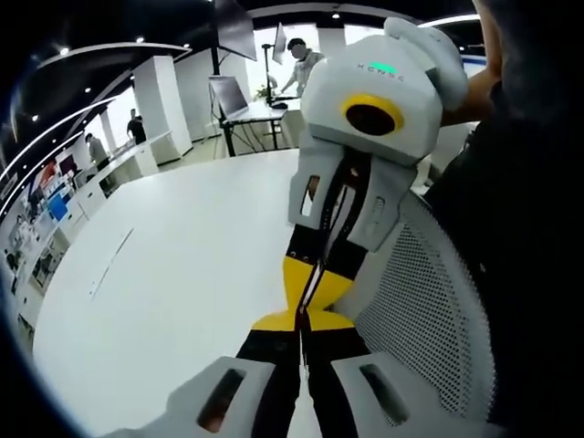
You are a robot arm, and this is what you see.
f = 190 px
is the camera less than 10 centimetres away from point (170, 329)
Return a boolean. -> false
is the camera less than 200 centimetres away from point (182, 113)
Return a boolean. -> false
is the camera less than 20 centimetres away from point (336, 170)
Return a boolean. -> true
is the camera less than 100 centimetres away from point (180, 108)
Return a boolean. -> false
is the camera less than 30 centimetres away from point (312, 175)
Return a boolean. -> true
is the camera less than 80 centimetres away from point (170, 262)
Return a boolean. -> true
